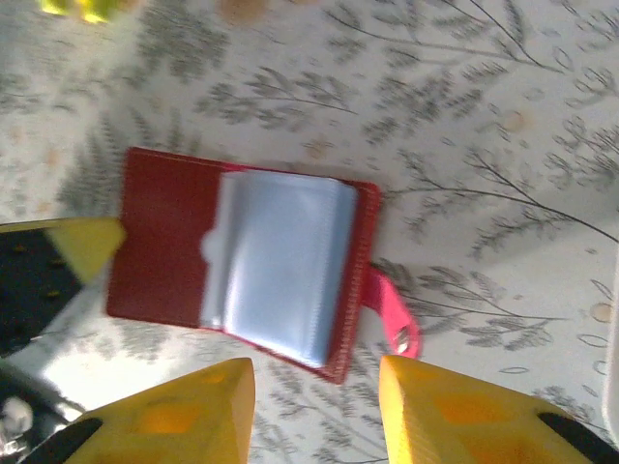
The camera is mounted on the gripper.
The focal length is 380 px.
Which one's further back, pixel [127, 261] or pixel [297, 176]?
Pixel [127, 261] is further away.

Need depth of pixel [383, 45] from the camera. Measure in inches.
About 7.5 in from the camera.

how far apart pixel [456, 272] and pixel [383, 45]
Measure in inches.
Around 4.7 in, point to point.

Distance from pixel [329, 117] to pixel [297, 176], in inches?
1.5 in

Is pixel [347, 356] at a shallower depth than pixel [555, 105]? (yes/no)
no

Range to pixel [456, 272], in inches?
It's 7.0 in away.

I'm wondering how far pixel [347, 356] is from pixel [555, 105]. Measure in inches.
I'd say 6.0 in.

